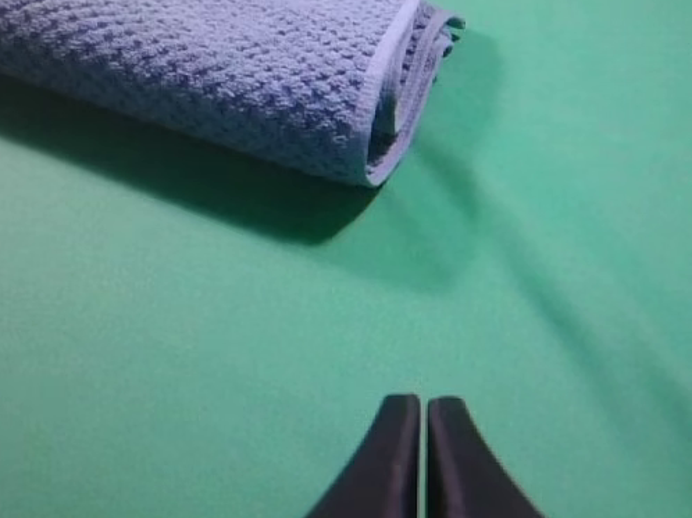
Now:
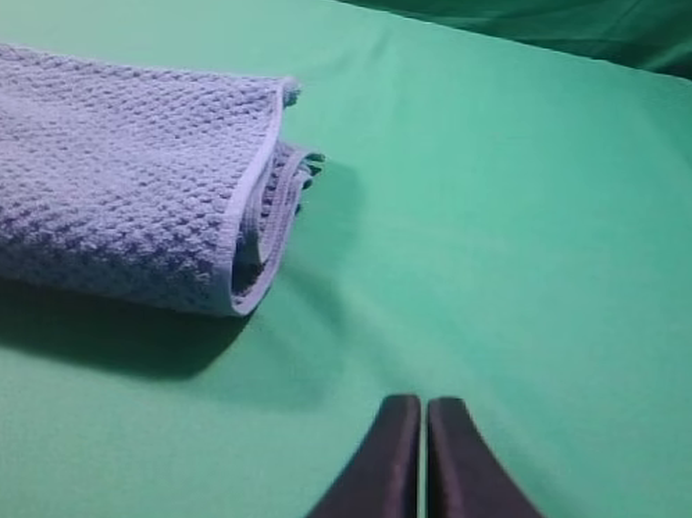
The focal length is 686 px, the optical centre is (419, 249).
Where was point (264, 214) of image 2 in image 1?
[402, 80]
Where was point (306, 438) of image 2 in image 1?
[433, 321]
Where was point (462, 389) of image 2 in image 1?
[600, 295]
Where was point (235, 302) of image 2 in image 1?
[367, 171]
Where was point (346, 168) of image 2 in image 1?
[488, 39]
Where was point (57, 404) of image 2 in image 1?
[189, 254]
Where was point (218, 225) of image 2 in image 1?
[359, 85]
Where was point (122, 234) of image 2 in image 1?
[261, 83]
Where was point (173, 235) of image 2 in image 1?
[311, 90]
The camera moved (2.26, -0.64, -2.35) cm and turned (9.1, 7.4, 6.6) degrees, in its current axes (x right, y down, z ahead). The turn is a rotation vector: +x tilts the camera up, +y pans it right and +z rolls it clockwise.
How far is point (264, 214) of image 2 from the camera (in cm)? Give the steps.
In image 1: (402, 80)
Lens distortion: small
With the camera's turn undone = (402, 80) rotated by (-9.1, -7.4, -6.6) degrees = (301, 199)
Shift in x = 301 - 264 = 37 px
Pixels from centre = 301 - 419 = -118 px
Depth = (focal length * move right - pixels from centre * move ahead) / shift = (686 * 2.26 - (-118) * (-2.35)) / 37 = (1550.36 - 277.3) / 37 = 1273.06 / 37 = 34.4 cm
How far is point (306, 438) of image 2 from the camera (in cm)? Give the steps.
In image 1: (433, 321)
Lens distortion: small
With the camera's turn undone = (433, 321) rotated by (-9.1, -7.4, -6.6) degrees = (358, 438)
Shift in x = 358 - 306 = 52 px
Pixels from centre = 358 - 419 = -61 px
Depth = (focal length * move right - pixels from centre * move ahead) / shift = (686 * 2.26 - (-61) * (-2.35)) / 52 = (1550.36 - 143.35) / 52 = 1407.01 / 52 = 27.1 cm
